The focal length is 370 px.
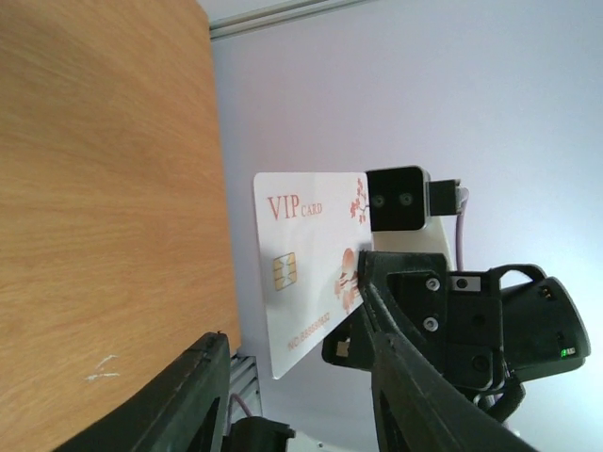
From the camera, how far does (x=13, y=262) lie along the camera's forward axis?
1.005ft

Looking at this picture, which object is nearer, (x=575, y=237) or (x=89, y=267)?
(x=89, y=267)

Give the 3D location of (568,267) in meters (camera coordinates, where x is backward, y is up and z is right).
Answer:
(-0.650, -0.079, 0.480)

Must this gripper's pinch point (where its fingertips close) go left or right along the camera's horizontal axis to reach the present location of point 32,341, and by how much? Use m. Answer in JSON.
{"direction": "left", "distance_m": 0.229}

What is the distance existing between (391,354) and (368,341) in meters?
0.104

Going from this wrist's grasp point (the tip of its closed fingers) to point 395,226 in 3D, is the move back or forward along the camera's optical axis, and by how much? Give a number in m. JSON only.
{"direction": "forward", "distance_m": 0.139}

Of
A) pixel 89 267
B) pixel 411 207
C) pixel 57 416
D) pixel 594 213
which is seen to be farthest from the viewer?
pixel 594 213

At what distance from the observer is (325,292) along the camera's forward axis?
0.123m

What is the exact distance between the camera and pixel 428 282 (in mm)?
192

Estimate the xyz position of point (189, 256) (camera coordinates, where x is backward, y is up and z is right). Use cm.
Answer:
(-58.8, -5.3, -17.3)

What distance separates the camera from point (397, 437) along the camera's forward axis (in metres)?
0.079

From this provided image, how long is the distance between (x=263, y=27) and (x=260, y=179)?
83.0cm

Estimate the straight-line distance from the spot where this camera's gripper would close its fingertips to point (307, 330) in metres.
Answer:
0.015

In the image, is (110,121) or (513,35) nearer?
(110,121)

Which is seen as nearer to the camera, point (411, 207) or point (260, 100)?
point (411, 207)

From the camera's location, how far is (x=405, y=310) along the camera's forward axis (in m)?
0.191

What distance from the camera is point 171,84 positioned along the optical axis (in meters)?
0.601

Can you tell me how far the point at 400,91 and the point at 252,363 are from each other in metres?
0.637

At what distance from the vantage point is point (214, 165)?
726 mm

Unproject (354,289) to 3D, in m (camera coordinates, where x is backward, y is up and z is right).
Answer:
(-0.150, -0.027, 0.023)

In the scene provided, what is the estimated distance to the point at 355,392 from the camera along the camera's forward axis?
0.738 meters

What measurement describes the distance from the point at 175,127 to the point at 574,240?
71.4 centimetres

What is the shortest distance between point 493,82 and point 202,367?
78.6cm

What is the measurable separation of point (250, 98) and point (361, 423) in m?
0.716

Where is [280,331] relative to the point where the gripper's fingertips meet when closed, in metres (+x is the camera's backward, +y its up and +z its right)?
(-0.002, 0.005, -0.005)

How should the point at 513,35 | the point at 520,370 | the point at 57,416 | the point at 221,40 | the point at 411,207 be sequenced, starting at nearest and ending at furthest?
1. the point at 411,207
2. the point at 520,370
3. the point at 57,416
4. the point at 513,35
5. the point at 221,40

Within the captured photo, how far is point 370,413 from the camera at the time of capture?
73.0 cm
